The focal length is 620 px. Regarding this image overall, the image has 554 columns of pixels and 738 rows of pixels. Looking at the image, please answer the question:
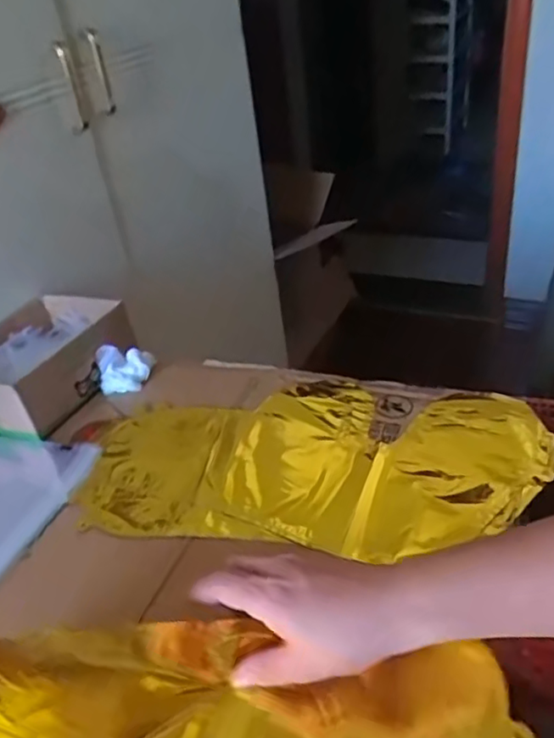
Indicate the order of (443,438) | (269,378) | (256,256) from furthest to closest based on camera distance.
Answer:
(256,256), (269,378), (443,438)

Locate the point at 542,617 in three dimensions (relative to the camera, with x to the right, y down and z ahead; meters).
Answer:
(0.156, 0.147, 0.351)

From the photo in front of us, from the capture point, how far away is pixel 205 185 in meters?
1.24

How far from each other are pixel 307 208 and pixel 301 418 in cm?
114.4

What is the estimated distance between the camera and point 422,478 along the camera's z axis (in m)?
0.55

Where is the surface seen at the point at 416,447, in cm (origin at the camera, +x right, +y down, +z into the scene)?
(12.9, 7.3, 56.4)

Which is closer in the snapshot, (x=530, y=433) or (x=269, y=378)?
(x=530, y=433)

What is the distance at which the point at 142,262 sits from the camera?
1.22 metres

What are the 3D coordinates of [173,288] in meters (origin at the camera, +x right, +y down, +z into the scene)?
(-0.211, -0.163, 1.287)

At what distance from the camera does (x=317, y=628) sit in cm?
35.7

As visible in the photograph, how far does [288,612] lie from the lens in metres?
0.36

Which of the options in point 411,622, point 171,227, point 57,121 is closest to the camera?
point 411,622

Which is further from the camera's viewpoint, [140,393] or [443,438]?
[140,393]

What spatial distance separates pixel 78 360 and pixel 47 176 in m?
0.39

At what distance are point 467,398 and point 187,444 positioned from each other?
11.16 inches

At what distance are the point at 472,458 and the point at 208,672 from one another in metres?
0.30

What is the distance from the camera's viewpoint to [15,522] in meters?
0.71

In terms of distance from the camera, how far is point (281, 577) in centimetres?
37.5

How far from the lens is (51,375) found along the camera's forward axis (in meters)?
0.64

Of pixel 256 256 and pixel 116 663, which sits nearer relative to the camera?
pixel 116 663

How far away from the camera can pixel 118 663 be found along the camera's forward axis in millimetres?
359

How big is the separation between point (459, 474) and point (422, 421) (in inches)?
2.68

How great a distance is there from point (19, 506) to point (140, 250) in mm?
621
